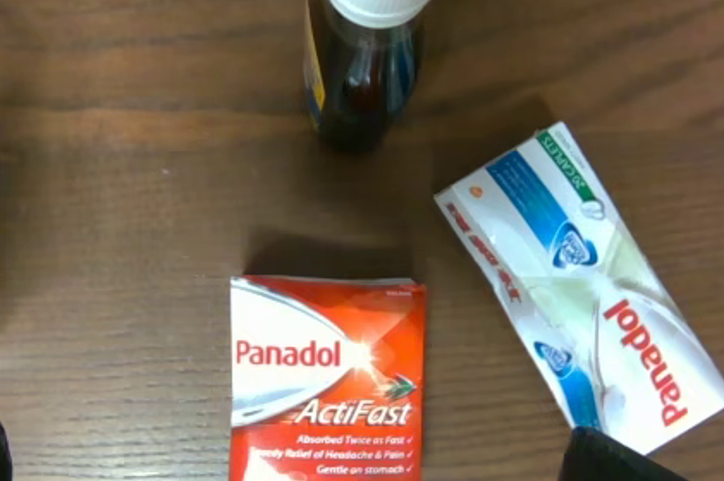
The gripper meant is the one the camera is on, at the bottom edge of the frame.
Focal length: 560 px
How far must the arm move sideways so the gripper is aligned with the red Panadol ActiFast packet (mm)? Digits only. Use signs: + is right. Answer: 15
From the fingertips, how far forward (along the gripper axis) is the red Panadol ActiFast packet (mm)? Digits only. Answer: 87
